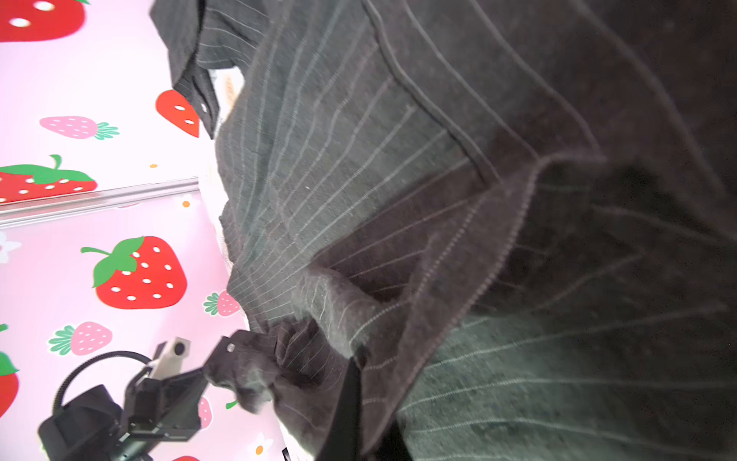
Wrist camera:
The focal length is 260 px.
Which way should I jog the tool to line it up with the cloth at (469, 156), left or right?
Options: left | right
right

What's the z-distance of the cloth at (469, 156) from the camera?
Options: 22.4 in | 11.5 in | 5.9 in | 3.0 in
3.0 in

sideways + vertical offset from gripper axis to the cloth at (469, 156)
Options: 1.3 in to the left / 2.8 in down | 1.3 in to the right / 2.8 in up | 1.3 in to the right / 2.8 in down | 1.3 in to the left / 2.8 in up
1.3 in to the right / 2.8 in up

